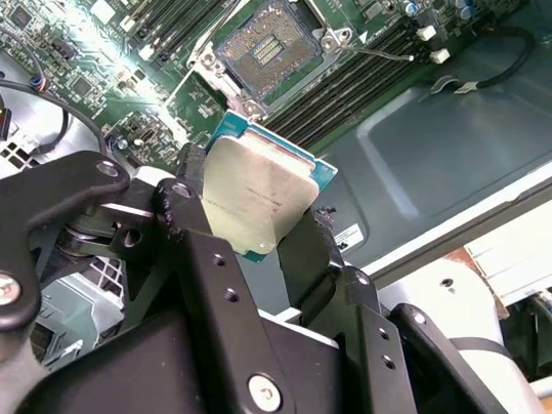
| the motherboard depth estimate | 11 in. |
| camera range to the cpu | 6 in. |
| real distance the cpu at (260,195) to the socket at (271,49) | 7 in. |
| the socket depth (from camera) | 11 in. |
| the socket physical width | 2 in. |
